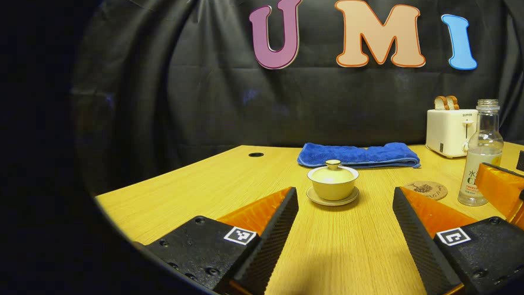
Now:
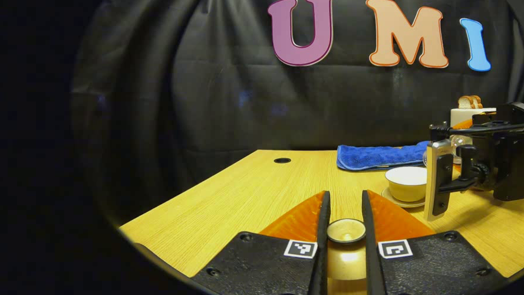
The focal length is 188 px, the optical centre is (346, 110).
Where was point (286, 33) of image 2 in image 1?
[263, 39]
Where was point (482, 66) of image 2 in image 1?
[466, 65]
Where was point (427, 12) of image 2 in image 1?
[402, 10]
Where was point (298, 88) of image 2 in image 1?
[275, 89]
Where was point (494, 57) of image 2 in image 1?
[481, 54]
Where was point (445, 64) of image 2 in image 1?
[421, 63]
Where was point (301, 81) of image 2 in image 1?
[277, 82]
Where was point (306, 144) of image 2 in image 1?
[285, 141]
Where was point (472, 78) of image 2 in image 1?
[454, 77]
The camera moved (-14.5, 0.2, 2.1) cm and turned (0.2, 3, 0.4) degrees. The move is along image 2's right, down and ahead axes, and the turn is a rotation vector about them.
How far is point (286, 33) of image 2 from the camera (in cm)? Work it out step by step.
Match in image 1: (263, 39)
Lens distortion: too large to triangulate
Depth by eye: about 61.5 cm
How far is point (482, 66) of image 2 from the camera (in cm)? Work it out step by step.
Match in image 1: (466, 65)
Lens distortion: too large to triangulate
Depth by eye: about 69.2 cm
